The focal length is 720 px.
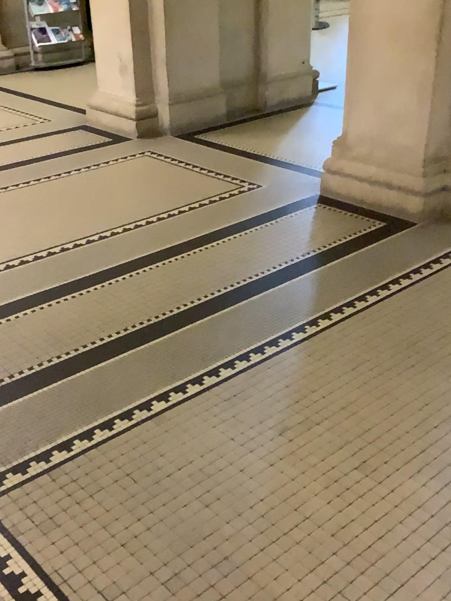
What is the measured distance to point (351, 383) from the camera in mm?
2582

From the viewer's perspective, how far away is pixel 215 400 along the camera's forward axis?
2.50 meters

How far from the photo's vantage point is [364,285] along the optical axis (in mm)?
3306

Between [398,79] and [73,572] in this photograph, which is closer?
[73,572]

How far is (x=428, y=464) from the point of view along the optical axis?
2182 mm

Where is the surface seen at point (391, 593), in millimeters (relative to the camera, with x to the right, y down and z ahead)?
(407, 717, 1750)

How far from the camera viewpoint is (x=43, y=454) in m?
2.24

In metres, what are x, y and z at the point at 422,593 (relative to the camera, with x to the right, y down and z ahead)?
(0.48, 0.72, 1.75)

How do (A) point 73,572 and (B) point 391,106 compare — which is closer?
(A) point 73,572

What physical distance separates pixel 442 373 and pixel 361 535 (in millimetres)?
894

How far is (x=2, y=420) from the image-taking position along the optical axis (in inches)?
94.3

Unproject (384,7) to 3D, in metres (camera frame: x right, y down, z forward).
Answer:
(0.82, -1.51, 3.82)

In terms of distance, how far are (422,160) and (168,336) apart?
1.90 meters

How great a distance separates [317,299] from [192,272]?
645 millimetres

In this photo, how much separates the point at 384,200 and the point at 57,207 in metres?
1.92

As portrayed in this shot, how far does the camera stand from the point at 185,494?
2.07m

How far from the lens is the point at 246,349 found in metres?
2.80

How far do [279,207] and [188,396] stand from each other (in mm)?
1997

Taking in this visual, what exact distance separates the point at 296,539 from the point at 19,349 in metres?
1.43

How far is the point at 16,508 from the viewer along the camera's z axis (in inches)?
79.3
